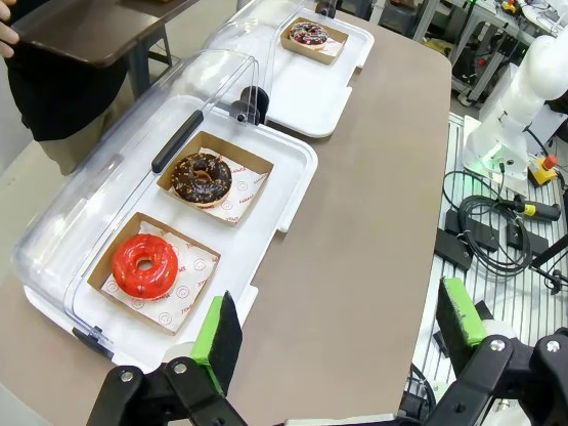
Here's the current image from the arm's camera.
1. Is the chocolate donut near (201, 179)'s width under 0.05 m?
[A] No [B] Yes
A
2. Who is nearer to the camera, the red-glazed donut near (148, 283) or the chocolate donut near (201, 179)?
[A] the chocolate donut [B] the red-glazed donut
B
